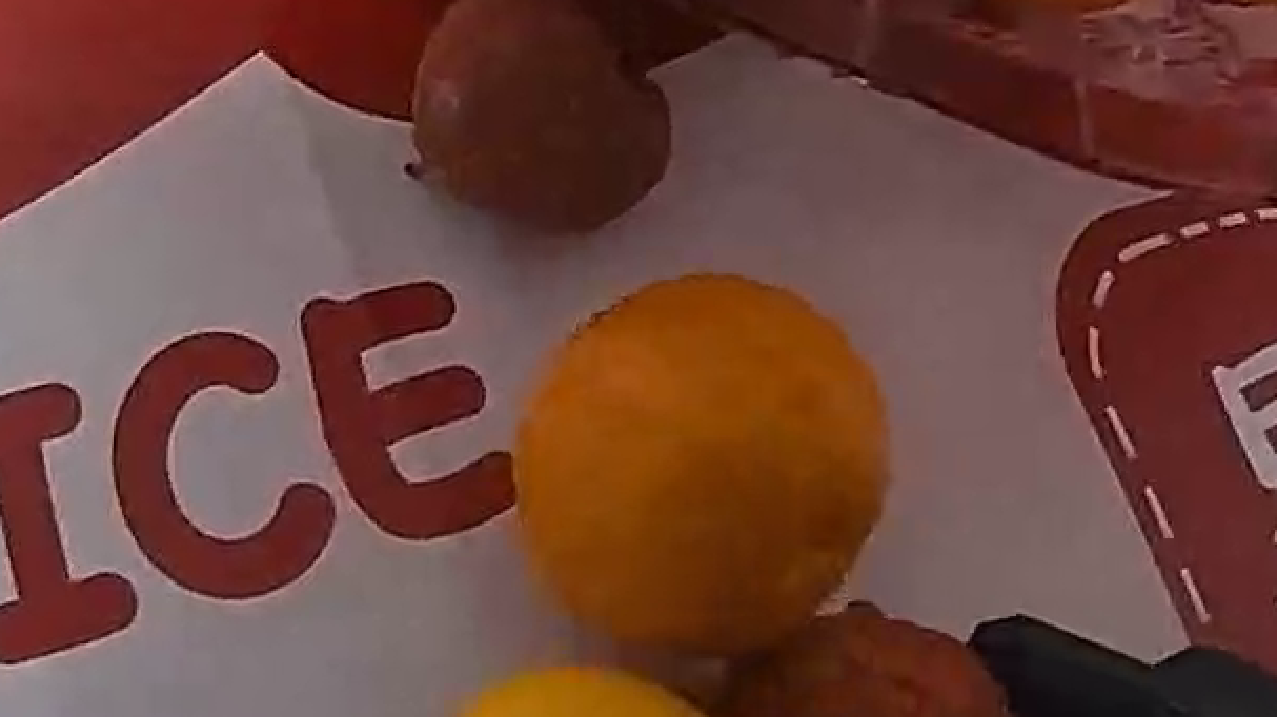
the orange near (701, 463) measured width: 4 cm
